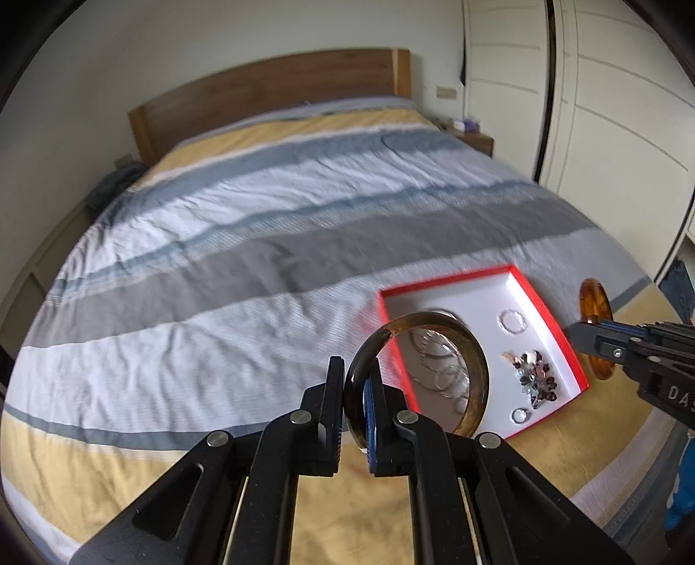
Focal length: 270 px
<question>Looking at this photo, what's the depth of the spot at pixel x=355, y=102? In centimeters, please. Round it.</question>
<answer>122</answer>
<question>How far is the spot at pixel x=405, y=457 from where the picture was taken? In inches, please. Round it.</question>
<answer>3</answer>
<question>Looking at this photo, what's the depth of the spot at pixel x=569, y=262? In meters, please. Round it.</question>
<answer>0.38</answer>
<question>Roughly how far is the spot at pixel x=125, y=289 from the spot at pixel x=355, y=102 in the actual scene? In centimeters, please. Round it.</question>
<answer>142</answer>
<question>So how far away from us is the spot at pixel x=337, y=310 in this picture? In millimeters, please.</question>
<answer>347</answer>
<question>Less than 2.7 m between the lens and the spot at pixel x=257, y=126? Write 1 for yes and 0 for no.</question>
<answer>1</answer>
